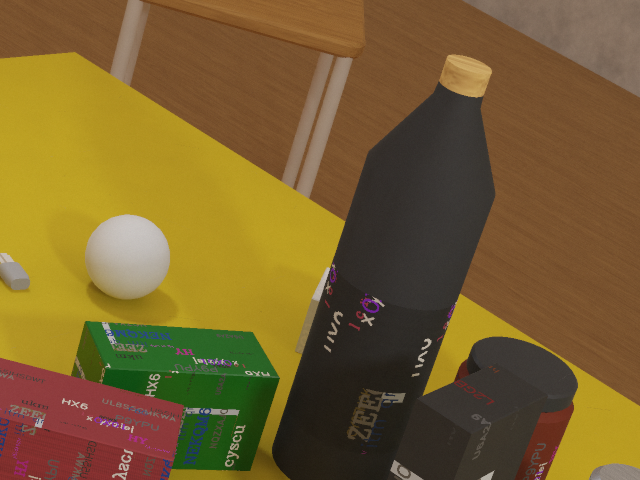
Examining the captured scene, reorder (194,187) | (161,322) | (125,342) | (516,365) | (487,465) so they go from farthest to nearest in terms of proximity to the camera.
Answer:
(194,187), (161,322), (516,365), (125,342), (487,465)

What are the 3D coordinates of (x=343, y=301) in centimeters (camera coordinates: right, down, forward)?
(1.5, 4.0, 106.8)

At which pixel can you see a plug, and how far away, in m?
(13,273), 1.247 m

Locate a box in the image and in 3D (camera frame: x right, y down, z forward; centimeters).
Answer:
(192, 378), at (-8.3, 9.0, 106.0)

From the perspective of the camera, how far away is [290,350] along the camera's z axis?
1.288m

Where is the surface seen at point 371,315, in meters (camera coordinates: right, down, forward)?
(0.034, 0.049, 1.058)

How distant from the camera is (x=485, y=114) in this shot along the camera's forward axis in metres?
4.206

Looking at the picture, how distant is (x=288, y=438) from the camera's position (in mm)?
1121

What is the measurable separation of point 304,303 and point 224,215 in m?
0.155

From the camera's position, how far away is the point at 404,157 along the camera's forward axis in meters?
1.029

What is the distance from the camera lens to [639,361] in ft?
10.262

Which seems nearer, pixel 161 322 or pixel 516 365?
pixel 516 365

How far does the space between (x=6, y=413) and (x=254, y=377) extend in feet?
0.604

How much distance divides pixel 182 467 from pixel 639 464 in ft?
1.299

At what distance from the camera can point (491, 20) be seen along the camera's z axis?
16.572 ft

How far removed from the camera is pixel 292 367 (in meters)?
1.265

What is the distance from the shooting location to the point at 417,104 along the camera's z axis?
13.522 ft

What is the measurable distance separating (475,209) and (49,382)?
0.289m

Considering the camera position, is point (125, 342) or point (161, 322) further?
point (161, 322)
